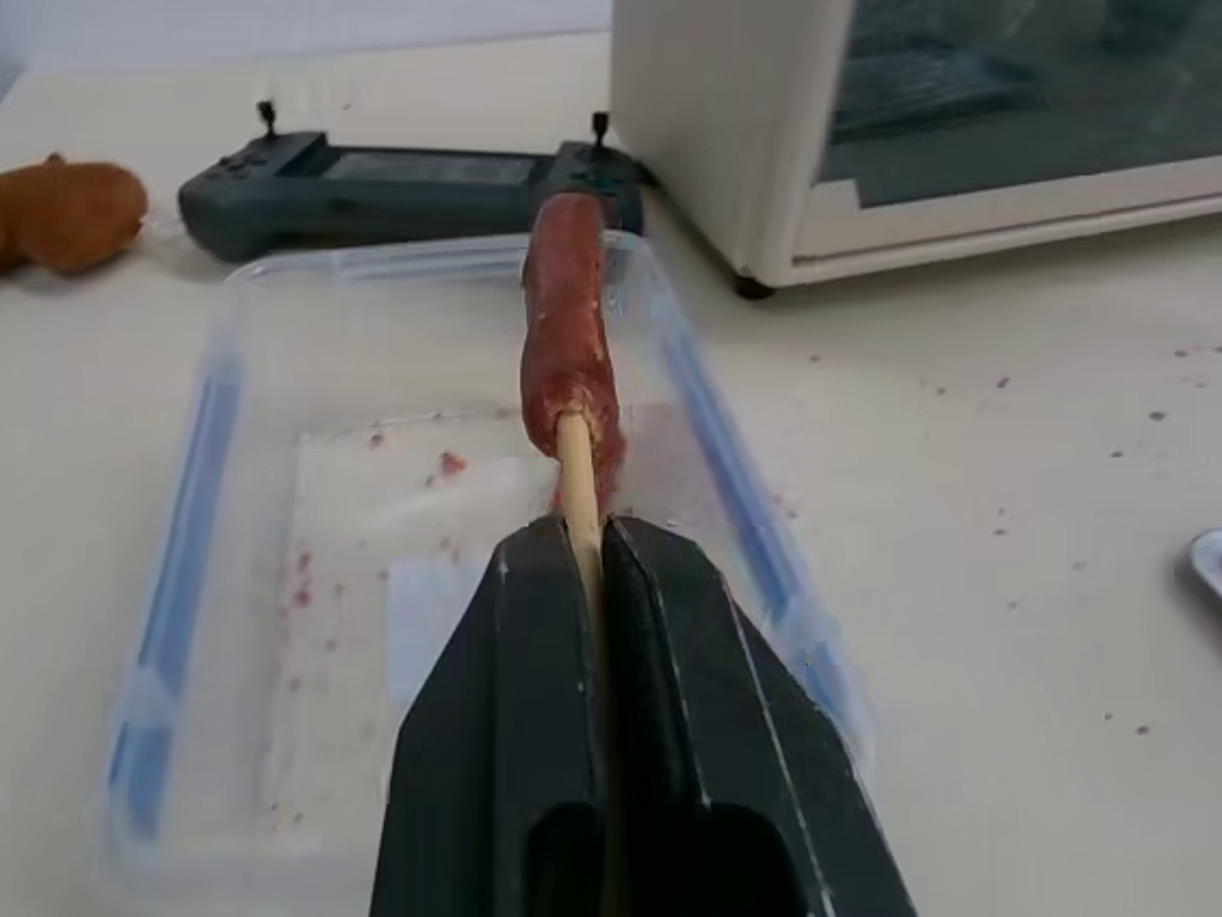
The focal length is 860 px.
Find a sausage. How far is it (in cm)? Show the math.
Location: (564, 367)
Opposite edges: (523, 358), (607, 349)
Size in pixels = sqrt((607 - 523)^2 + (358 - 349)^2) = 84 px
True size ≈ 1.4 cm
Depth = focal length * true size / size in pixels = 860 * 1.4 / 84 = 14.3 cm
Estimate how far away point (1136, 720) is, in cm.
20.6
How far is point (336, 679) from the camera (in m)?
0.241
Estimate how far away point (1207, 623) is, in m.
0.225
